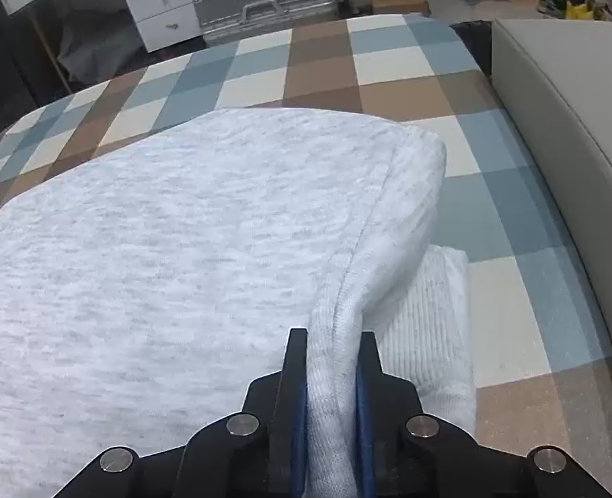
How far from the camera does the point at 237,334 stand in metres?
0.139

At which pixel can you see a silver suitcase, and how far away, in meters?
(268,6), 1.212 meters

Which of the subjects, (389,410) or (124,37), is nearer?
(389,410)

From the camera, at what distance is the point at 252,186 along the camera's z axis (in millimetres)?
174

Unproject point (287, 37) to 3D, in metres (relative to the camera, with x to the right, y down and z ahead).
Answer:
(-0.024, -0.241, 0.434)

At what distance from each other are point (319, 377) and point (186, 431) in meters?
0.057

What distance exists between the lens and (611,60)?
0.194 m

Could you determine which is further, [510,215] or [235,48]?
[235,48]

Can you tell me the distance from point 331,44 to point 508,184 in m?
0.261

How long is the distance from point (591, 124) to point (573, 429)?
14.2 centimetres

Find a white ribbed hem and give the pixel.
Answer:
(430, 329)

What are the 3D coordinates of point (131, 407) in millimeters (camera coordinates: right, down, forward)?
(-59, 53, 124)

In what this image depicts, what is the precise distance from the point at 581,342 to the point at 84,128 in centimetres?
49.0

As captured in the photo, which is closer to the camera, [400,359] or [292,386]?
[292,386]

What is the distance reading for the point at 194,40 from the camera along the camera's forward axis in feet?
5.126

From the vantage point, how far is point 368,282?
11.9cm

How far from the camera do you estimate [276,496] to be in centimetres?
6.4

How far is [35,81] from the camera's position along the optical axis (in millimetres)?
1654

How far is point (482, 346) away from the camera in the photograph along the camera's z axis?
167 mm
